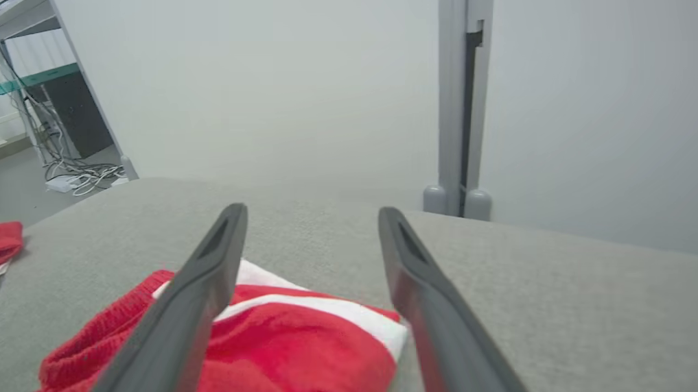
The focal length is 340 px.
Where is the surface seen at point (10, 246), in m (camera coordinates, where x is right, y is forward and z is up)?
(-0.372, 0.320, -0.056)

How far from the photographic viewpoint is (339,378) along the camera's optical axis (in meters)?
0.144

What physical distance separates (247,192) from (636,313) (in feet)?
1.239

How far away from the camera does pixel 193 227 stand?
343 millimetres

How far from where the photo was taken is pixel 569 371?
6.92 inches

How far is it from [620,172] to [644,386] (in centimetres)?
39.7

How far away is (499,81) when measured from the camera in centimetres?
48.1

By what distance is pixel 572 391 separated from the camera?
6.57 inches

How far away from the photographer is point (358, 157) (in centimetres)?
64.3

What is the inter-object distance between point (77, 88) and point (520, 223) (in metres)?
2.193

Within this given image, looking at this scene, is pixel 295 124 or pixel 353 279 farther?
pixel 295 124

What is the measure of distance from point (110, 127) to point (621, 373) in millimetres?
1219

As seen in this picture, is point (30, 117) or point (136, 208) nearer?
point (136, 208)

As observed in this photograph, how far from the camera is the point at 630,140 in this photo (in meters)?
0.449

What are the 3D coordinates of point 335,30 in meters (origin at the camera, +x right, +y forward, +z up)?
(-0.024, 0.537, 0.268)

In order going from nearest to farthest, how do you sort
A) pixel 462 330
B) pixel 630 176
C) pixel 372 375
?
pixel 462 330
pixel 372 375
pixel 630 176

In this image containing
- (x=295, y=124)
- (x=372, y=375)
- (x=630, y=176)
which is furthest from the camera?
(x=295, y=124)

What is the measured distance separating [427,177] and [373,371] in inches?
18.95

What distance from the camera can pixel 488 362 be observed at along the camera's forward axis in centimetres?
6.4

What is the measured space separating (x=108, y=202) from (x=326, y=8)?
446mm

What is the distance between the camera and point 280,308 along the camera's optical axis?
0.559 ft

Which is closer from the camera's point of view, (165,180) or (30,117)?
(165,180)

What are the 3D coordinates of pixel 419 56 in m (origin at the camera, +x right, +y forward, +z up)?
(0.103, 0.506, 0.208)
